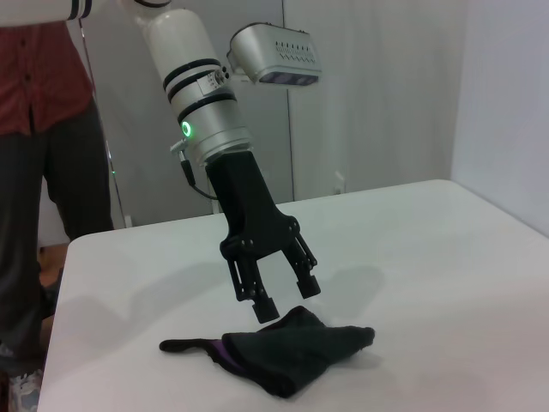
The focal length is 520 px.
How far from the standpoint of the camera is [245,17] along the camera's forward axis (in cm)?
178.0

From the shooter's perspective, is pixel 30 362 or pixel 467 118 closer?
pixel 467 118

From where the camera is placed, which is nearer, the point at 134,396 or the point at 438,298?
the point at 134,396

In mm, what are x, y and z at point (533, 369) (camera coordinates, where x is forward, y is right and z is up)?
(451, 218, -139)

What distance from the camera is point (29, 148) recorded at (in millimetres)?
1087

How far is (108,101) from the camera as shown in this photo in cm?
173.6

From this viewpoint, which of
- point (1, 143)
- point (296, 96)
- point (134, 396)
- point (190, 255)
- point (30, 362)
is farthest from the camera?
point (296, 96)

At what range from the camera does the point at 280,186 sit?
2093 mm

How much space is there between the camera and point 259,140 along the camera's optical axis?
6.482ft

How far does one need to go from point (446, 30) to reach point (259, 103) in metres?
0.969

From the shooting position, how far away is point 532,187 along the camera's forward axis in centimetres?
66.1

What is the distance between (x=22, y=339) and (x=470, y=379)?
1119 millimetres

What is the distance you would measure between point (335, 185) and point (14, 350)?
1.011 metres

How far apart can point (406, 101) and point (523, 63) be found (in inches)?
22.59

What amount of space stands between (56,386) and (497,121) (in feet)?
1.997

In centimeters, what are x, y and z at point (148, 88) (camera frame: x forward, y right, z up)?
(175.5, -44.2, 39.9)

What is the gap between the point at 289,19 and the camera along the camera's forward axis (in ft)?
5.962

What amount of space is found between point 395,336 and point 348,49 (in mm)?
1103

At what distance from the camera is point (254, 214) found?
1.388 ft

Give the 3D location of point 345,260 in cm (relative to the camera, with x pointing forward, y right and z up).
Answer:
(61.9, 7.7, -6.3)

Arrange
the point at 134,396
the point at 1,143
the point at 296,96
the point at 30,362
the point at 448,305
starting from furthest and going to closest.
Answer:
the point at 296,96
the point at 30,362
the point at 1,143
the point at 448,305
the point at 134,396

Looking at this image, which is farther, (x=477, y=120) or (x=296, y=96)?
(x=296, y=96)

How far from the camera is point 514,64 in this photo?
660 millimetres
